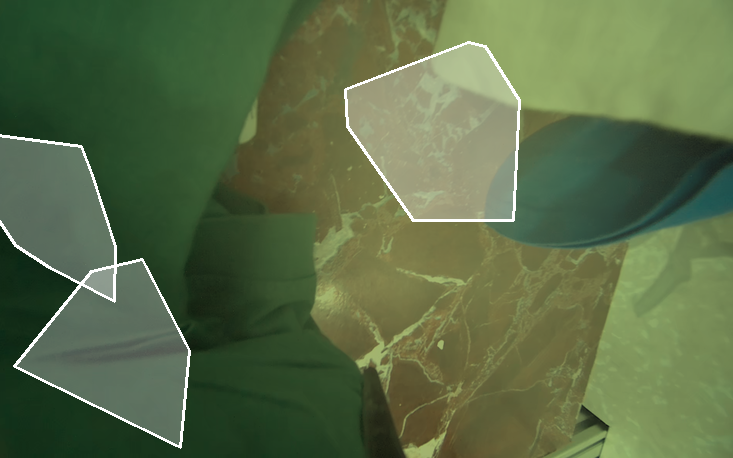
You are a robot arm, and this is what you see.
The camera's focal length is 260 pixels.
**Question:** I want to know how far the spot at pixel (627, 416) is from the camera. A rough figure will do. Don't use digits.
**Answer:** thirty-two centimetres

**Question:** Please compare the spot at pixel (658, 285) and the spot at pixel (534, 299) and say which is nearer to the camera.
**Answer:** the spot at pixel (534, 299)

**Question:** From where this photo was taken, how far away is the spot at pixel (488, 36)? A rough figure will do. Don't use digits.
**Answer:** eight centimetres

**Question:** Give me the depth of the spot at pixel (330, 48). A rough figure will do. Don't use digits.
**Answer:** twelve centimetres

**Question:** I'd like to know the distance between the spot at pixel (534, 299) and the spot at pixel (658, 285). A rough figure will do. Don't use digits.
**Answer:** eighteen centimetres

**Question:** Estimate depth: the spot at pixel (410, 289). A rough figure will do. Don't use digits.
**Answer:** seventeen centimetres

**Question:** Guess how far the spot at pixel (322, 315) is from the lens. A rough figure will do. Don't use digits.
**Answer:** fifteen centimetres

